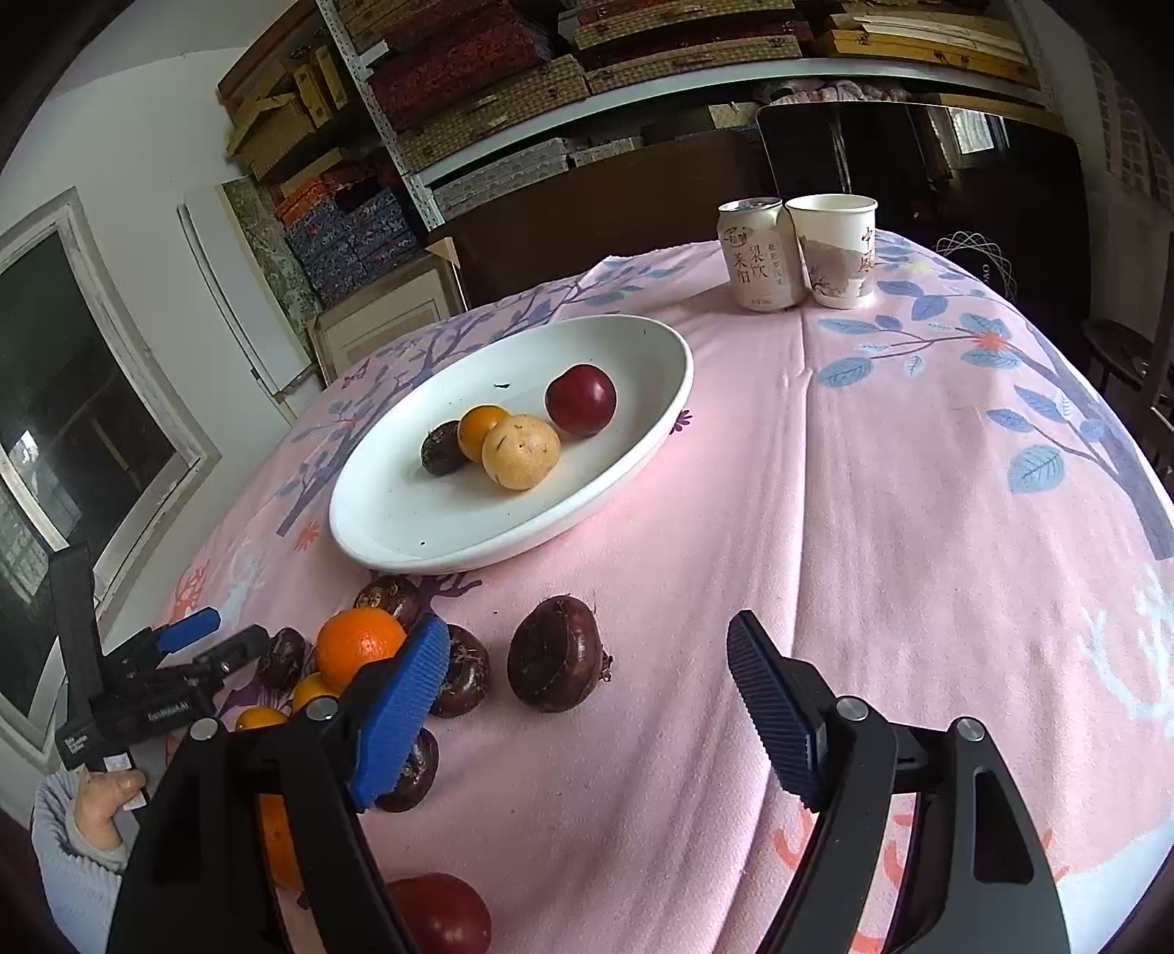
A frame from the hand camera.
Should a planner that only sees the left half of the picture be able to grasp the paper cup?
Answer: No
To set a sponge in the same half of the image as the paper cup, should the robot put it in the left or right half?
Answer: Right
